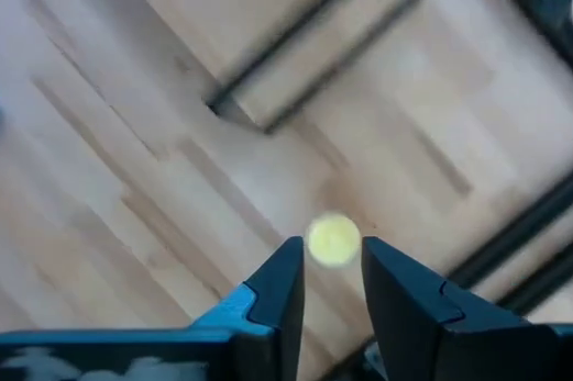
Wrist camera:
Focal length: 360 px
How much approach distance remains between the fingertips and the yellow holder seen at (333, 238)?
Projected onto the approach axis, the distance from the fingertips to the yellow holder seen at (333, 238) comes to 0.196 m.
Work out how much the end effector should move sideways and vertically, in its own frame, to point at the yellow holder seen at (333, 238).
To line the gripper up with the yellow holder seen at (333, 238) in its own frame, it should move 0.014 m to the right and 0.097 m down.
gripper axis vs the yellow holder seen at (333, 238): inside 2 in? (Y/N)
N
